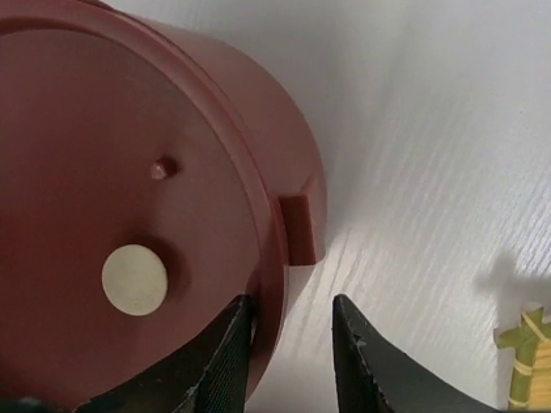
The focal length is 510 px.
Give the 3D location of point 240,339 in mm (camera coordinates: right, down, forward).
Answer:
(-8, 30, 117)

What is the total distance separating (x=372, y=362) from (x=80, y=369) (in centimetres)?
12.0

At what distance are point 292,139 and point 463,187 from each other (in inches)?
3.15

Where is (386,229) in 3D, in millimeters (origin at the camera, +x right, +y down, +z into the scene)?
(50, 10, 227)

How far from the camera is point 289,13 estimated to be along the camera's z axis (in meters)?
0.219

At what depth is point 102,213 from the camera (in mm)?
158

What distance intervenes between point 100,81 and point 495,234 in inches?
6.48

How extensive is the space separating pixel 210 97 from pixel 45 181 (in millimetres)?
65

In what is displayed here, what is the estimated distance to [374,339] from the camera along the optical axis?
10.6cm

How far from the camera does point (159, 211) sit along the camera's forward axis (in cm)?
15.2

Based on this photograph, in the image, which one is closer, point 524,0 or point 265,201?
point 265,201

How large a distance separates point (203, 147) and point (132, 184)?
2.7 cm

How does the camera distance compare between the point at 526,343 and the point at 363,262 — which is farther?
the point at 363,262

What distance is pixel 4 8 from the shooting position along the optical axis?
143 mm

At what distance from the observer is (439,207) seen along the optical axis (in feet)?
0.716

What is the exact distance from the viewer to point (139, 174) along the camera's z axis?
151 mm

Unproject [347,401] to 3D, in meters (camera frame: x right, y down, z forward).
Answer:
(0.015, 0.040, 0.103)

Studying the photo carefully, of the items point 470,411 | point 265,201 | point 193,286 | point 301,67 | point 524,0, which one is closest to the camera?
point 470,411

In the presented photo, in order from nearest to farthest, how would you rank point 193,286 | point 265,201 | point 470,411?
point 470,411
point 265,201
point 193,286

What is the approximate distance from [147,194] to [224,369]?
0.071m

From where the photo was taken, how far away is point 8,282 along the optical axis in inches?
6.86

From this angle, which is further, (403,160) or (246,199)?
(403,160)

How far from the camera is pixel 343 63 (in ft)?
0.712
